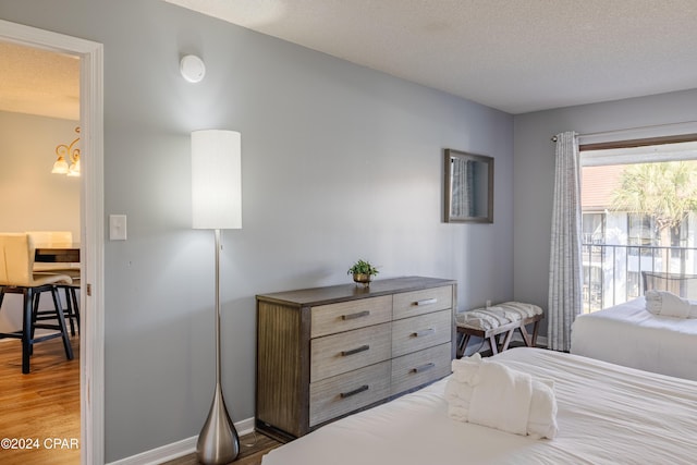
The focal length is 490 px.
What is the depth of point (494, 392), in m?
1.590
